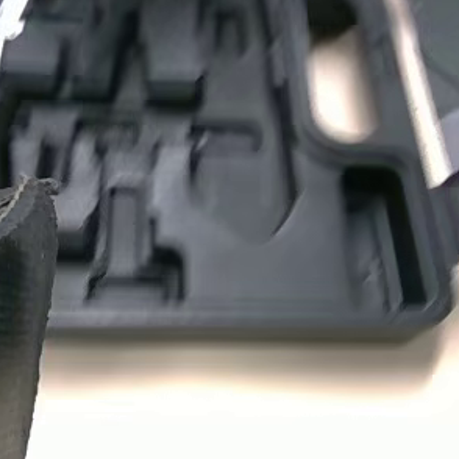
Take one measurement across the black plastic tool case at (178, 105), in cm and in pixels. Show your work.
Physical size: about 15.8 cm
Opposite edges: (19, 103), (406, 108)
Size in the image = sqrt((406 - 19)^2 + (108 - 103)^2) = 387 px
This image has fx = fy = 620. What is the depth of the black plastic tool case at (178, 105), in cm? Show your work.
Distance from the camera = focal length * physical size / size in the image = 620 * 15.8 / 387 = 25.3 cm
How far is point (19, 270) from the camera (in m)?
0.08
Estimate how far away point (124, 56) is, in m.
0.27
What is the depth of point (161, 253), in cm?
21.9
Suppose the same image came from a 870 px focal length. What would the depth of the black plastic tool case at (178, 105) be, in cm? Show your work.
Distance from the camera = focal length * physical size / size in the image = 870 * 15.8 / 387 = 35.5 cm
